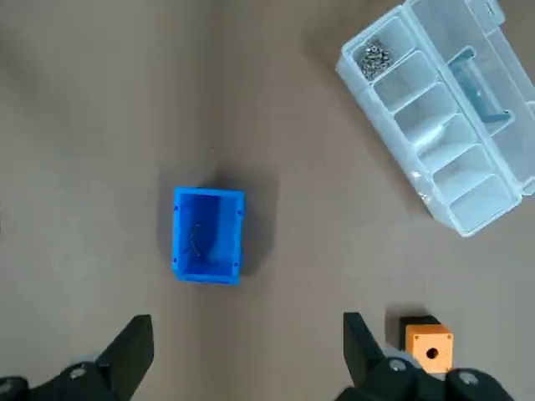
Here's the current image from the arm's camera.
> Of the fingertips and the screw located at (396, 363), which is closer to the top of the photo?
The fingertips
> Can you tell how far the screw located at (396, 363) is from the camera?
Approximately 9 centimetres
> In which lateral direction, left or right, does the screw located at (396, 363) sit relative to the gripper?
Right
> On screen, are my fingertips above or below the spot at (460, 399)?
Above
